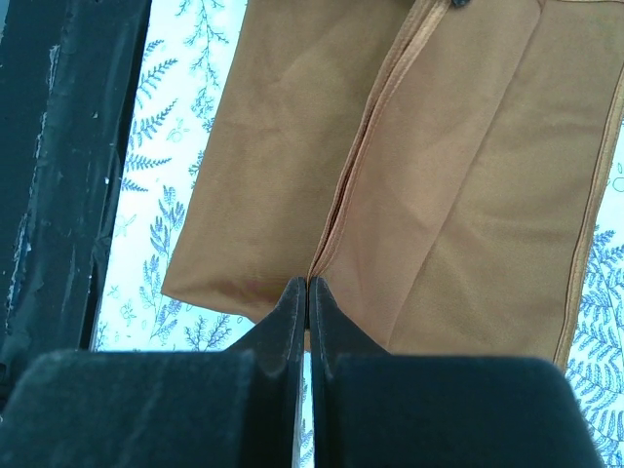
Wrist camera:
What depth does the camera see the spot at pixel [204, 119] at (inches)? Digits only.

10

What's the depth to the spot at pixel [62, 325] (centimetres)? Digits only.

28

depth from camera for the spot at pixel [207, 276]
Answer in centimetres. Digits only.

25

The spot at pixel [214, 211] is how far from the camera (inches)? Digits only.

10

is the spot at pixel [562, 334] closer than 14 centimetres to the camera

nope

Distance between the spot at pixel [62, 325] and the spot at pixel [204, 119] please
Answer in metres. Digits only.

0.18

